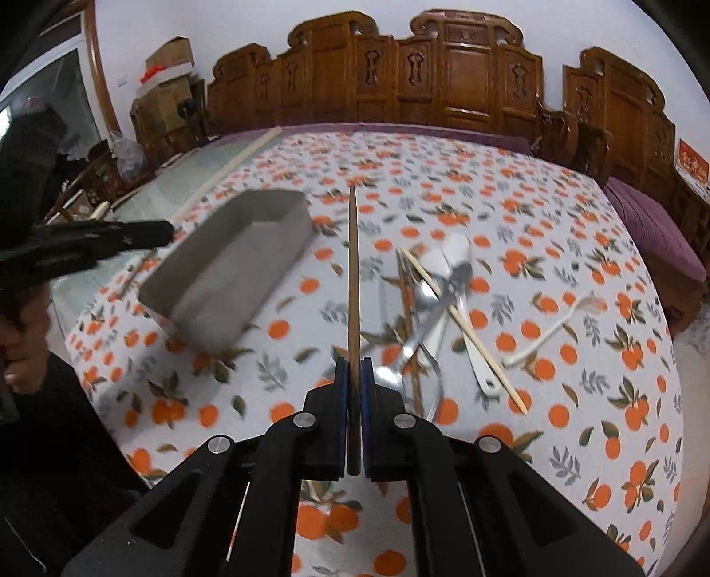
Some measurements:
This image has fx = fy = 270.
The scene depth at pixel 201,269 is 308 mm.
The depth of pixel 311,100 is 1187 mm.
The photo places pixel 383,72 at a depth of 966 mm.
From the lens, pixel 460,433 is about 163 mm away.
Between pixel 445,76 and pixel 329,98, the one more in the foreground is pixel 445,76.
